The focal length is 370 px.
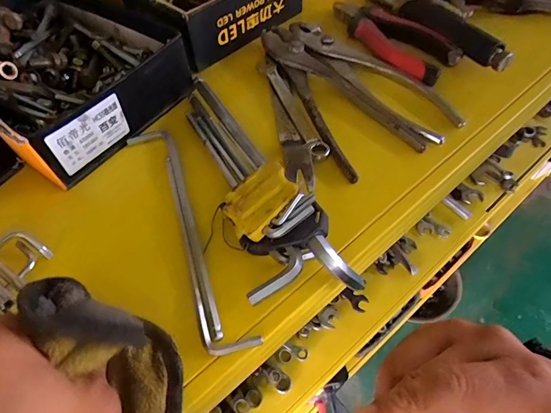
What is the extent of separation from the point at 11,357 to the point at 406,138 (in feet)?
0.900

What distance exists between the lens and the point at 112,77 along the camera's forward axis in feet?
1.106

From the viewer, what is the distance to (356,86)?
0.317 m

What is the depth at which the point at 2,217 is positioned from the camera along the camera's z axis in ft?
0.877

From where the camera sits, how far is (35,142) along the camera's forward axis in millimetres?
241

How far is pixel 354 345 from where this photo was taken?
71.6 centimetres

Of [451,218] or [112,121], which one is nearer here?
[112,121]

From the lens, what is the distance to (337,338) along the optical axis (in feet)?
2.330

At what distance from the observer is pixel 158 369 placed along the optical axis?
0.197m

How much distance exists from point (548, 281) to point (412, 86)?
5.770ft

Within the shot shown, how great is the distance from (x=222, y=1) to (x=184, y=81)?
78 millimetres

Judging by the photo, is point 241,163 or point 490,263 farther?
point 490,263

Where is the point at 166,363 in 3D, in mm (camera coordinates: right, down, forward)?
(-60, 86, 199)

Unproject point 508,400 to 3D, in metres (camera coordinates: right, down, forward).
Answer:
(0.107, 0.090, 0.172)

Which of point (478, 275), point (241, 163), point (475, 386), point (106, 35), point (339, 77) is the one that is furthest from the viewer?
point (478, 275)

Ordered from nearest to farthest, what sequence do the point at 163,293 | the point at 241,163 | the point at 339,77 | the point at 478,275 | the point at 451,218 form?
1. the point at 163,293
2. the point at 241,163
3. the point at 339,77
4. the point at 451,218
5. the point at 478,275

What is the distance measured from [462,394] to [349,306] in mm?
577

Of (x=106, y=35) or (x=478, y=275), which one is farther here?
(x=478, y=275)

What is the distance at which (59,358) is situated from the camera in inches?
6.24

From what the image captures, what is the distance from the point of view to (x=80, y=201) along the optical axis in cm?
27.6

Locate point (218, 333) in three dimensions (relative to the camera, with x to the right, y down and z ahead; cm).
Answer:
(-3.3, 7.3, 20.9)

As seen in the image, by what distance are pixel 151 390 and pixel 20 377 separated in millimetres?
70

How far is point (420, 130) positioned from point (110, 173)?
0.247m
